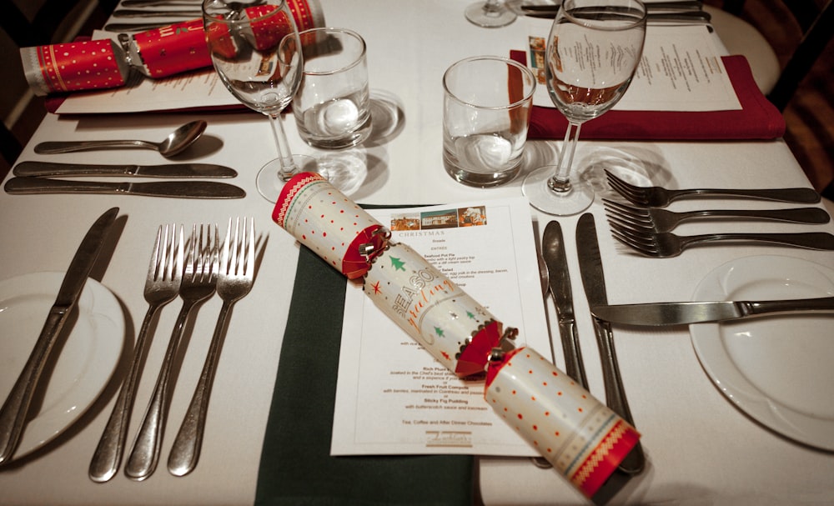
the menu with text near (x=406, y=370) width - 17.7 cm.
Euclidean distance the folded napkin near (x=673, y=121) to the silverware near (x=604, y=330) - 26.3 cm.
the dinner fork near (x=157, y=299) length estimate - 19.7 cm.
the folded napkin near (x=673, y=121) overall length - 24.6 cm.
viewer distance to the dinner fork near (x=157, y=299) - 45.7 cm.
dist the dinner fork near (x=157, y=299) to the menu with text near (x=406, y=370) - 20.3 cm.
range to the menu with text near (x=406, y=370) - 41.5 cm.
